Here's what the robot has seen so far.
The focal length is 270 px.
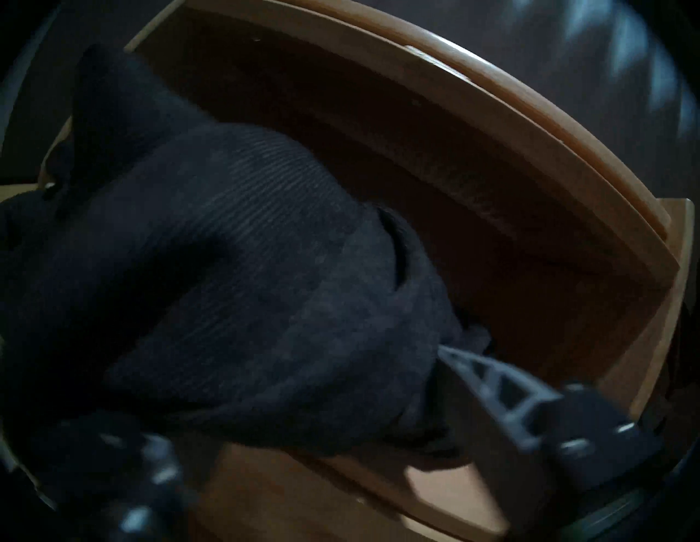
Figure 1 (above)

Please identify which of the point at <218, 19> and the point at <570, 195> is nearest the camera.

point at <570, 195>

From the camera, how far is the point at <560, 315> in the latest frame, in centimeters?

20.2

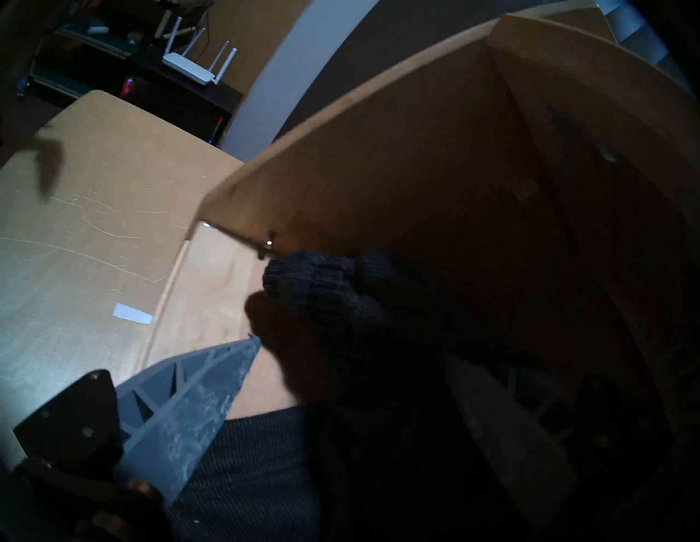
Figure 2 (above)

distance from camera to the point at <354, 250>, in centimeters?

17.1

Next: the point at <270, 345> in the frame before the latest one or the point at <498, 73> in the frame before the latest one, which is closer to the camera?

point at <270, 345> in the frame before the latest one

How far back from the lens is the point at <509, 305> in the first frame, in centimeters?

29.8

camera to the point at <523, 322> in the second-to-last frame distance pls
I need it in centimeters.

24.9

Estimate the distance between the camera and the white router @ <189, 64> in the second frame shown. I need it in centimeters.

87.5

